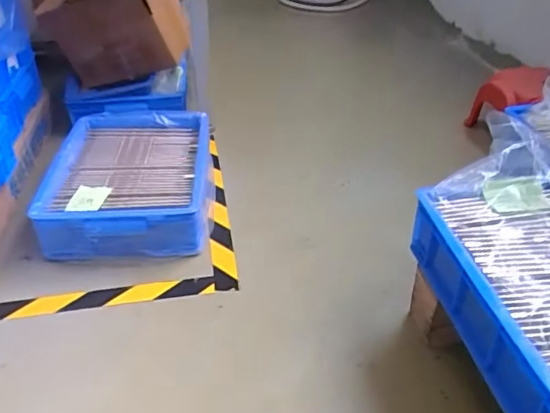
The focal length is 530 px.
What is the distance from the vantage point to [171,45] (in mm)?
1429

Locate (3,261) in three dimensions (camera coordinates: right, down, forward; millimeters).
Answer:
(-538, 109, 1041)

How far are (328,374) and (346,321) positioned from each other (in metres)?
0.10

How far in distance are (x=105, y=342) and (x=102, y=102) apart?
0.74m

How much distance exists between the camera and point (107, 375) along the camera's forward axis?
0.82 meters

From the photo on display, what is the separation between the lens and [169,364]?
2.754 ft

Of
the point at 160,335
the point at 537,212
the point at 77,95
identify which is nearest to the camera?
the point at 537,212

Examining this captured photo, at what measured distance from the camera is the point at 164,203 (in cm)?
101.0

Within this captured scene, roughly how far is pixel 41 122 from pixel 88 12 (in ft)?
1.02

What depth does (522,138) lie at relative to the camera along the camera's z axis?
0.81 meters

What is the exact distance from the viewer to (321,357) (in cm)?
84.0

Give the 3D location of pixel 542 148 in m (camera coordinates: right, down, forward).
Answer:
(0.409, -0.089, 0.805)

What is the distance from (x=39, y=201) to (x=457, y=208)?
74.7 centimetres

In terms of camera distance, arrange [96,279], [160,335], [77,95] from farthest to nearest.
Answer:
[77,95]
[96,279]
[160,335]

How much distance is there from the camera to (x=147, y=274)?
102.1 cm

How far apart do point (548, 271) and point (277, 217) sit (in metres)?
0.56

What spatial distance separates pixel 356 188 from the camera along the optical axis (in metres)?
1.63

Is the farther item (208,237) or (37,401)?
(208,237)

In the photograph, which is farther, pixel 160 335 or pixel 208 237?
pixel 208 237

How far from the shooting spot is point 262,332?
88.2cm

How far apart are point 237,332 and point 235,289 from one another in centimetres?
9.4

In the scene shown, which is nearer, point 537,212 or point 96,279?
point 537,212

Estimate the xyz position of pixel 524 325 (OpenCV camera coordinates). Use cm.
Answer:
(28.6, 13.6, 60.3)
